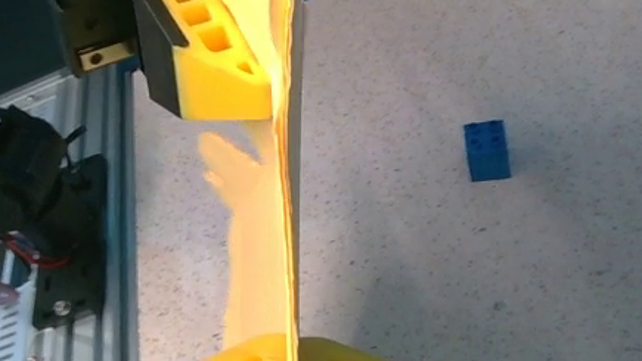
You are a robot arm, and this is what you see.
Prompt: the small blue block at 484,139 how wide
[1] 1.6 centimetres [2] 3.1 centimetres [3] 6.0 centimetres [4] 0.8 centimetres
Response: [2]

Prompt: From the image, estimate how long the small blue block at 484,139 really is.
[1] 0.8 centimetres [2] 4.8 centimetres [3] 1.4 centimetres [4] 2.6 centimetres
Response: [2]

Prompt: How far does the small blue block at 484,139 lie from the point of view of this shot?
[1] 45.6 centimetres [2] 95.4 centimetres
Response: [1]

